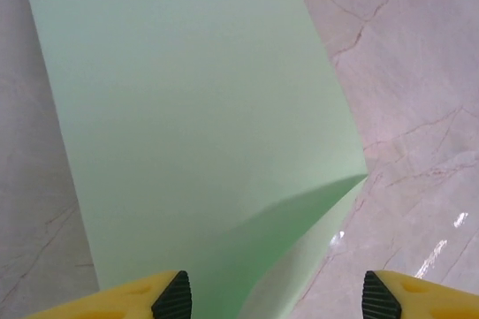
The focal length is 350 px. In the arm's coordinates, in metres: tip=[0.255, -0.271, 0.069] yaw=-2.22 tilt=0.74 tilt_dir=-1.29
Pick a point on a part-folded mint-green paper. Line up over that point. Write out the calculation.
Part-folded mint-green paper: pixel (214, 149)
Going straight down, the gripper lands at: (216, 261)
Gap right in the picture ≈ -0.001 m
Gap up in the picture ≈ 0.043 m
Picture right, in the arm's axes = (cos(yaw), sin(yaw)) = (cos(-2.22), sin(-2.22)) = (-0.605, -0.797)
Picture up, in the arm's axes = (-sin(yaw), cos(yaw)) = (0.797, -0.605)
Move = gap right × picture right + gap up × picture up = -0.001 × (-0.605, -0.797) + 0.043 × (0.797, -0.605) = (0.035, -0.025) m
New position = tip + move = (0.255, -0.271) + (0.035, -0.025) = (0.290, -0.296) m
Distance to move = √(0.035² + (-0.025)²) = 0.043 m
Lined up before the move (within 0.02 m)? 0.043 ≥ 0.02, so no
